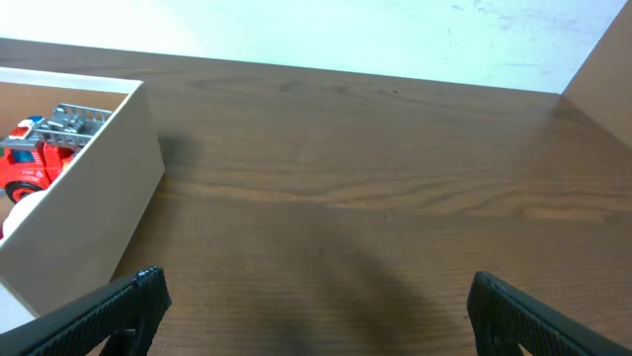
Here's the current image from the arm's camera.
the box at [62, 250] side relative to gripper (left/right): Left.
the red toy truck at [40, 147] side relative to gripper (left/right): Left.
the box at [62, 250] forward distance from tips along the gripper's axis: 7.9 cm.
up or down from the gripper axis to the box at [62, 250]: Down.
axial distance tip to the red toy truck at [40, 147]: 16.3 cm.
